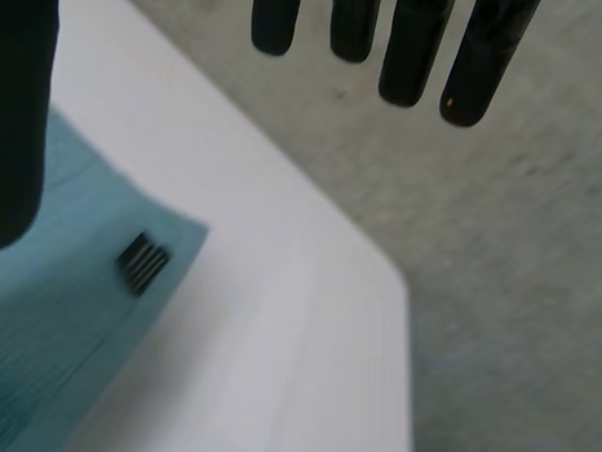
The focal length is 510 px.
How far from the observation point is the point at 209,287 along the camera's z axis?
1.222 feet

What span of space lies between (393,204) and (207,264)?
0.359 meters

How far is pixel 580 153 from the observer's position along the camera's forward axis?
0.611 m

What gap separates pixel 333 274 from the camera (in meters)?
0.545

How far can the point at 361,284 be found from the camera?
1.907 feet

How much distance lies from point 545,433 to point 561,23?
0.562 metres

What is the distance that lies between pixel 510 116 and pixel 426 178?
0.399 ft

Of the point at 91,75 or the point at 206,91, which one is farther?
the point at 206,91

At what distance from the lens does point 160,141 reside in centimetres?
46.5

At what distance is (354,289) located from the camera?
21.95 inches

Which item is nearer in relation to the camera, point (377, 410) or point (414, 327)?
point (377, 410)

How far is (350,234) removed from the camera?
66.8 centimetres

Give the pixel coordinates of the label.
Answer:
[141,261]

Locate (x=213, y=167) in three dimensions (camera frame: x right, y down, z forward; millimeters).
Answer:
(-87, -59, 504)

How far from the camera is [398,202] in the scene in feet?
2.241

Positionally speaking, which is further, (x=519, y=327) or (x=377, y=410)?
(x=519, y=327)

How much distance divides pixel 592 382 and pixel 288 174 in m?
0.497

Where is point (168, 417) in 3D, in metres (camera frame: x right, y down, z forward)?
(-0.072, 0.104, 0.274)
